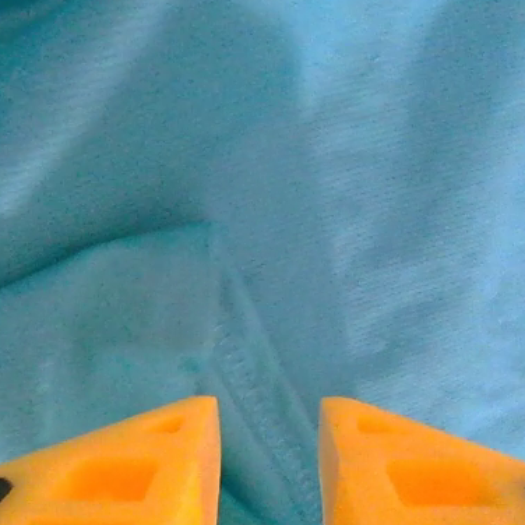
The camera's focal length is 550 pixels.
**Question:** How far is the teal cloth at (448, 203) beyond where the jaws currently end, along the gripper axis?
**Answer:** Around 7.6 centimetres

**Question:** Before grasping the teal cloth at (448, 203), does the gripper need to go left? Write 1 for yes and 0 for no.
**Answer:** 0

